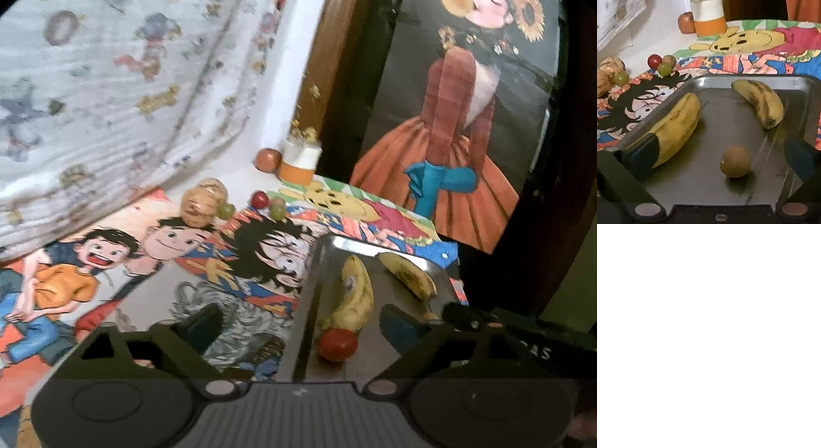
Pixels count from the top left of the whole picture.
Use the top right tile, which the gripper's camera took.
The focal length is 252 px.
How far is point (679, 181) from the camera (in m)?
0.222
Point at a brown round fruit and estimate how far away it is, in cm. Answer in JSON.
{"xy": [736, 161], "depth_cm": 20.6}
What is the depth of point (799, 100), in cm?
30.5
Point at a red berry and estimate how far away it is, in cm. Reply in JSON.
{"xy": [654, 61], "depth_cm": 48.8}
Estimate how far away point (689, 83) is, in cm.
38.8
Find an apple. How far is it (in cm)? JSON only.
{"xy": [686, 22], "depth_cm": 68.1}
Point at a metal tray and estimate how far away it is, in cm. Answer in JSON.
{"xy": [813, 104], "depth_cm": 26.8}
